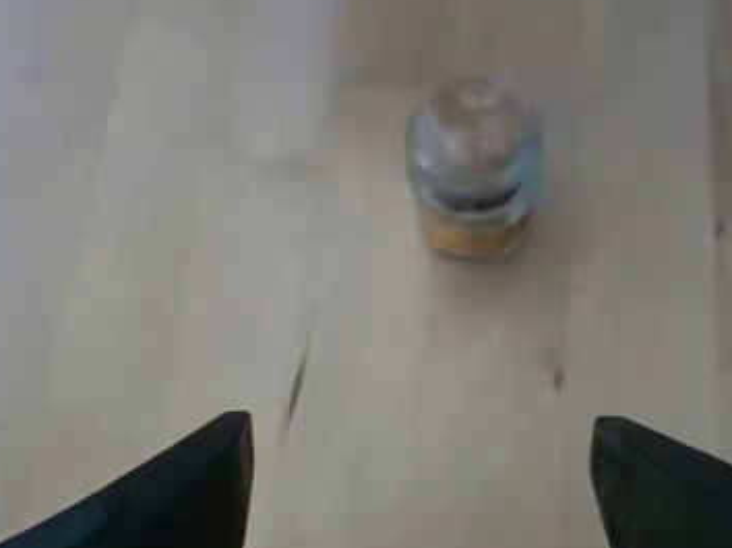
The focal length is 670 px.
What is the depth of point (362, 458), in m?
0.224
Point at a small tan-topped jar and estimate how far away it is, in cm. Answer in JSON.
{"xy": [474, 127], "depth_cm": 18.7}
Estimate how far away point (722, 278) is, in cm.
21.8
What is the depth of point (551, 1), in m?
0.256
